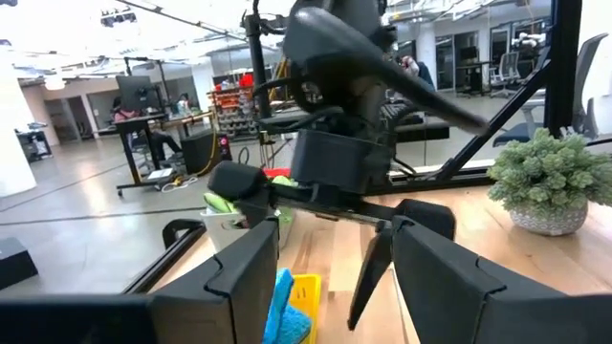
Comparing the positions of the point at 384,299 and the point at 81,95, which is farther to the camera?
the point at 81,95

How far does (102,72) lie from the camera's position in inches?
198.90

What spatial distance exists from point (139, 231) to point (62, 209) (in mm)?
1707

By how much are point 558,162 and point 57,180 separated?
6.215 metres

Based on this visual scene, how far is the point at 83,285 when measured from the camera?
2.087 metres

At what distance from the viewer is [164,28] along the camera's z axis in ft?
15.913

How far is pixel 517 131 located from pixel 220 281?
2.477 m

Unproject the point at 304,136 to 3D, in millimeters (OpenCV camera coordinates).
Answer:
(-3, -24, 190)

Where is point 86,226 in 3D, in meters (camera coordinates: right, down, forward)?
(-2.252, 0.528, 3.108)

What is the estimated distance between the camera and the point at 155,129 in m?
4.181

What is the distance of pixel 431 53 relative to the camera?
15.390ft

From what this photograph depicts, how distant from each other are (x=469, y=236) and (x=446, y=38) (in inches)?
197.89

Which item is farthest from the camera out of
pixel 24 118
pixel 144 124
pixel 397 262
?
pixel 24 118

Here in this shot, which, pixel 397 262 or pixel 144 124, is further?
pixel 144 124

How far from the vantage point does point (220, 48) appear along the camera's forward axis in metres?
5.023

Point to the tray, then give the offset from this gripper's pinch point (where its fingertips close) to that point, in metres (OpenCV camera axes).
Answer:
(304, 291), offset (-0.015, 0.113, 0.239)

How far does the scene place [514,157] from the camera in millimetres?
434

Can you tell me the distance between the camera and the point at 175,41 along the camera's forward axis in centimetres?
494.3
